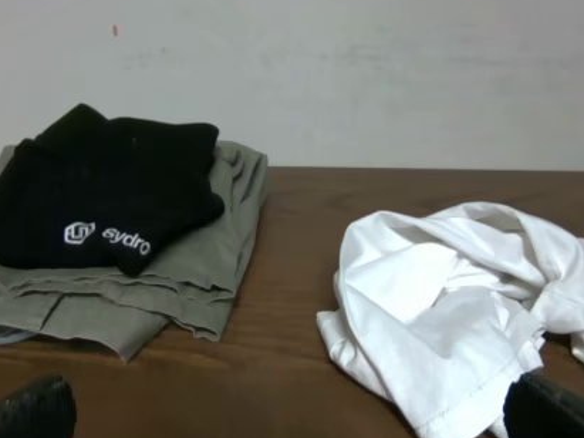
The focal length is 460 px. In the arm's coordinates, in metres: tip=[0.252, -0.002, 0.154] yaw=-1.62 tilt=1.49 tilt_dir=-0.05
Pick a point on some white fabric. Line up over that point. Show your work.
White fabric: pixel (462, 279)
Spot straight below the gripper: below the picture
Error right in the picture ~ 0.131 m
Error up in the picture ~ 0.216 m
Picture right, in the arm's axes = (cos(yaw), sin(yaw)) = (cos(-1.62), sin(-1.62)) = (-0.049, -0.999)
Picture up, in the arm's axes = (-sin(yaw), cos(yaw)) = (0.999, -0.049)
Move = error right * picture right + error up * picture up = 0.131 * (-0.049, -0.999) + 0.216 * (0.999, -0.049) = (0.209, -0.141) m
Goal = tip + move = (0.252, -0.002) + (0.209, -0.141) = (0.461, -0.143) m
Distance to move = sqrt(0.209**2 + (-0.141)**2) = 0.252 m
Already lined up (within 0.02 m)? 0.252 >= 0.02, so no
